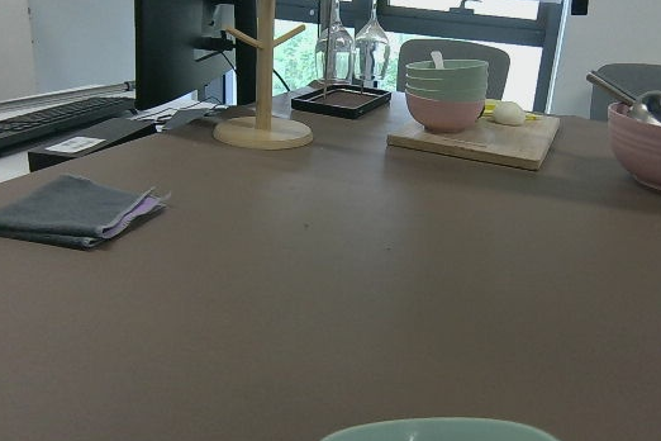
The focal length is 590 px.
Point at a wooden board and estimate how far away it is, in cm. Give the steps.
Location: (490, 142)
Endpoints: (399, 146), (550, 143)
Apparent size = sqrt((550 - 399)**2 + (146 - 143)**2) = 151 px
Real size ~ 24.5 cm
Distance from the camera = focal length * real size / apparent size = 590 * 24.5 / 151 = 95.7 cm
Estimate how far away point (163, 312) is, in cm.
43.5
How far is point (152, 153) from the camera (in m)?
0.78
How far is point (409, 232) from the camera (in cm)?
61.0
